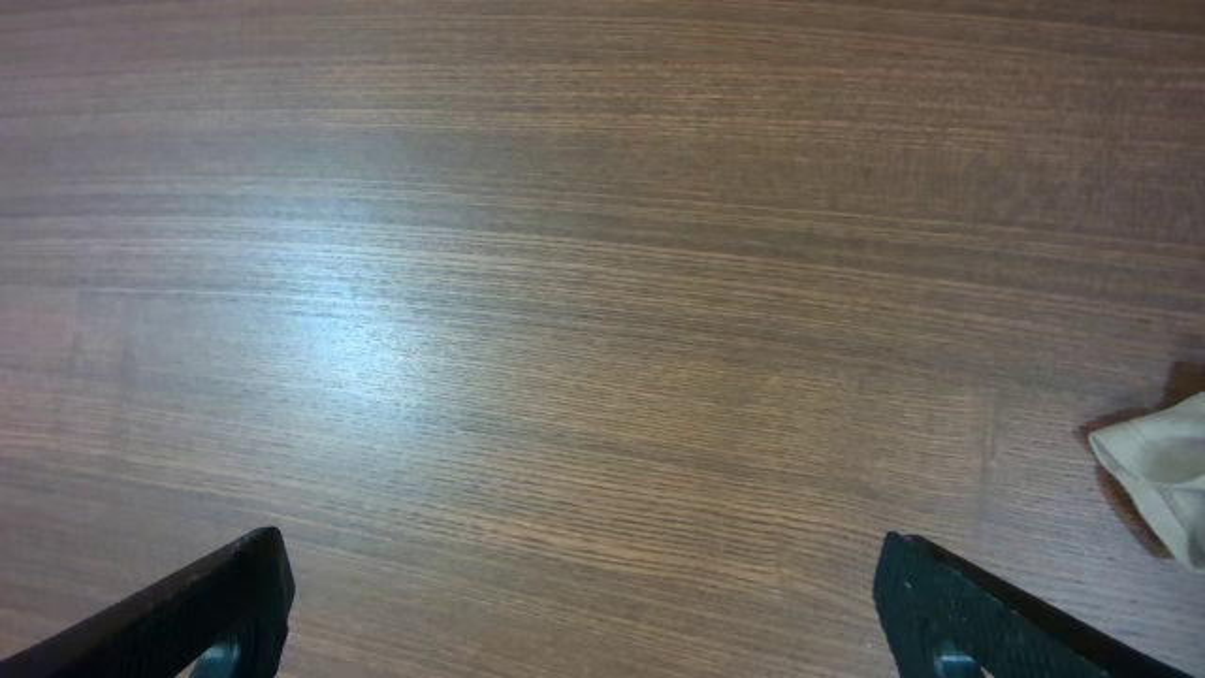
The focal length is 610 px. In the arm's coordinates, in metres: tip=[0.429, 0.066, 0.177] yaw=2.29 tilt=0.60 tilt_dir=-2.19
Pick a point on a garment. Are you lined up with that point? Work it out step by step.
Garment: pixel (1149, 449)
Going straight down, the gripper lands at: (664, 477)
Gap right in the image ≈ 0.188 m
Gap up in the image ≈ 0.015 m
Image right, in the arm's axes = (cos(yaw), sin(yaw)) = (cos(2.29), sin(2.29)) = (-0.659, 0.752)
Image up, in the arm's axes = (-sin(yaw), cos(yaw)) = (-0.752, -0.659)
Move = gap right · image right + gap up · image up = 0.188 · (-0.659, 0.752) + 0.015 · (-0.752, -0.659) = (-0.135, 0.131) m
Goal = tip + move = (0.429, 0.066) + (-0.135, 0.131) = (0.294, 0.197) m
Length of the move = √((-0.135)² + 0.131²) = 0.188 m
Lined up (within 0.02 m)? 0.188 ≥ 0.02, so no
